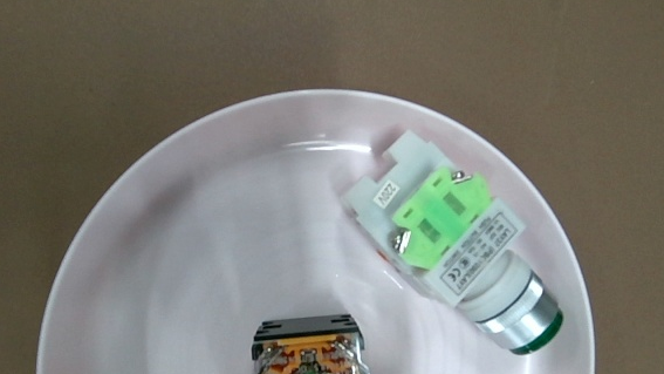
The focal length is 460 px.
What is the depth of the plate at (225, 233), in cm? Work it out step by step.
Real size ~ 17.5 cm
Edge pixels: (55, 282), (586, 294)
Size in pixels = sqrt((586 - 55)**2 + (294 - 282)**2) = 531 px
Depth = focal length * real size / size in pixels = 460 * 17.5 / 531 = 15.2 cm
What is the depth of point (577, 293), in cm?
15.9
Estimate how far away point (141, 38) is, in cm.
15.4
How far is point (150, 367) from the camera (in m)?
0.154
